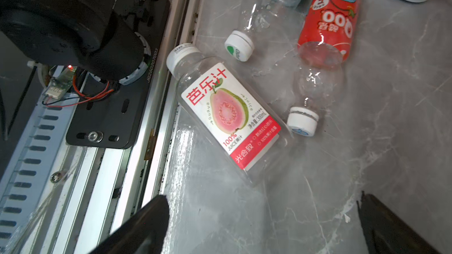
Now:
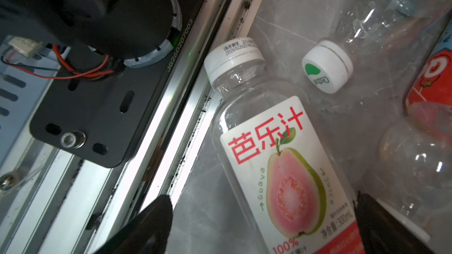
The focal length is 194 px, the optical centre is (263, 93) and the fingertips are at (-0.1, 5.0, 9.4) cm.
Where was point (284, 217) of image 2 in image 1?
[225, 124]
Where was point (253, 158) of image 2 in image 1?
[201, 99]
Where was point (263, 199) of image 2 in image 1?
[211, 118]
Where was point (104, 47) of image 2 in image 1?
[107, 72]
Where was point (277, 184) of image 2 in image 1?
[217, 108]
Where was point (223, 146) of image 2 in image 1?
[183, 99]
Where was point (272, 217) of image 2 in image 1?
[218, 126]
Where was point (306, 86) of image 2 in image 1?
[234, 62]
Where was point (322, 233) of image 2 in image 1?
[249, 126]
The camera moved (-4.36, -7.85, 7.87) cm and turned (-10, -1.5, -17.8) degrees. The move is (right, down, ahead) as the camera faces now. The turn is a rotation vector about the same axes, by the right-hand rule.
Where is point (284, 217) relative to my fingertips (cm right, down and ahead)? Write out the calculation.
Match in image 1: (225, 124)
Lens distortion: small
Without the rotation = (225, 124) rotated by (10, 1.5, 17.8) degrees = (228, 78)
Shift in y = 78 - 217 = -139 px
Pixels from centre = 78 - 93 = -15 px
Depth = (focal length · move down - pixels from centre · move ahead) / shift = (194 · (-7.85) - (-15) · 7.87) / (-139) = (-1522.9 - (-118.05)) / (-139) = -1404.85 / (-139) = 10.1 cm
Right of the camera ≈ 1.1 cm
Down from the camera ≈ 6.1 cm
From the fingertips = (right, down, depth) - fingertips = (1.1, 6.1, 10.1) - (-0.1, 5.0, 9.4) = (1.2, 1.1, 0.7) cm
Is that point where the fingertips would close? maybe
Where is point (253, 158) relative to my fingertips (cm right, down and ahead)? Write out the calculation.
Match in image 1: (201, 99)
Lens distortion: small
Without the rotation = (201, 99) rotated by (10, 1.5, 17.8) degrees = (212, 47)
Shift in y = 47 - 158 = -111 px
Pixels from centre = 47 - 93 = -46 px
Depth = (focal length · move down - pixels from centre · move ahead) / shift = (194 · (-7.85) - (-46) · 7.87) / (-111) = (-1522.9 - (-362.02)) / (-111) = -1160.88 / (-111) = 10.5 cm
Right of the camera ≈ -0.5 cm
Down from the camera ≈ 3.3 cm
From the fingertips = (right, down, depth) - fingertips = (-0.5, 3.3, 10.5) - (-0.1, 5.0, 9.4) = (-0.4, -1.7, 1.1) cm
Is that point where the fingertips would close? no
